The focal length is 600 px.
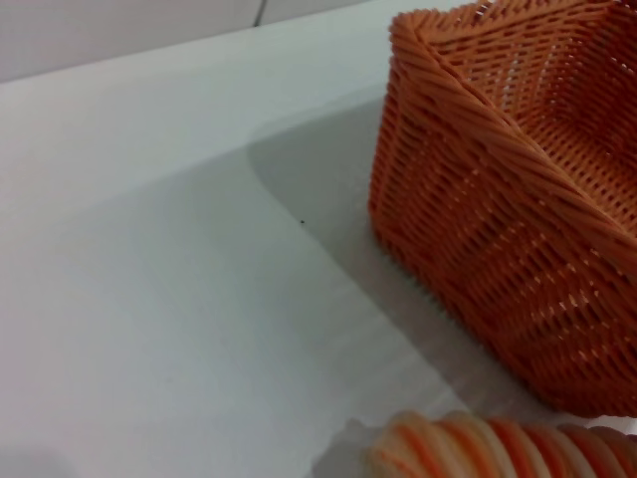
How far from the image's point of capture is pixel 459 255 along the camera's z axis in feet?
0.811

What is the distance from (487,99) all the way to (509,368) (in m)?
0.121

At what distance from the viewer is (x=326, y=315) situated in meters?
0.253

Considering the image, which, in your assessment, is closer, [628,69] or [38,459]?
[38,459]

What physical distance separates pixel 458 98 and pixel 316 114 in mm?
142

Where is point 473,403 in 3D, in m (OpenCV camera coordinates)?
(0.067, 0.067, 0.252)

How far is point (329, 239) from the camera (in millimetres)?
281

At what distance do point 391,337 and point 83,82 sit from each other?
7.25 inches

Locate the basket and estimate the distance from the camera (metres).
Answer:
(499, 249), 0.228 metres

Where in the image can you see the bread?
(499, 450)

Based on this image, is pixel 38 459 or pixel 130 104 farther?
pixel 130 104

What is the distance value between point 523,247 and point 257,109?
0.165m

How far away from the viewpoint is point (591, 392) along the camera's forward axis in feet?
0.747

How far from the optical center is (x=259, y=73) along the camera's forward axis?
1.130ft

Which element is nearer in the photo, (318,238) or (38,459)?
(38,459)

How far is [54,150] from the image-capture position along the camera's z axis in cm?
25.4

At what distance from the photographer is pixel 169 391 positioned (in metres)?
0.207

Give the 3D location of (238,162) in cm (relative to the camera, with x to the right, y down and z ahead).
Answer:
(-3.5, -3.8, 29.1)

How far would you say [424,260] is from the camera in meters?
0.266
